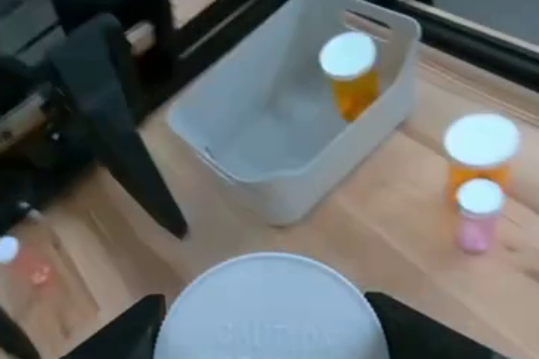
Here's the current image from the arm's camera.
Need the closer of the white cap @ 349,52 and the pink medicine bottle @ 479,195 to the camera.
pink medicine bottle
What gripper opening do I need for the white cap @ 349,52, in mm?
47
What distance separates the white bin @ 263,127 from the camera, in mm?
484
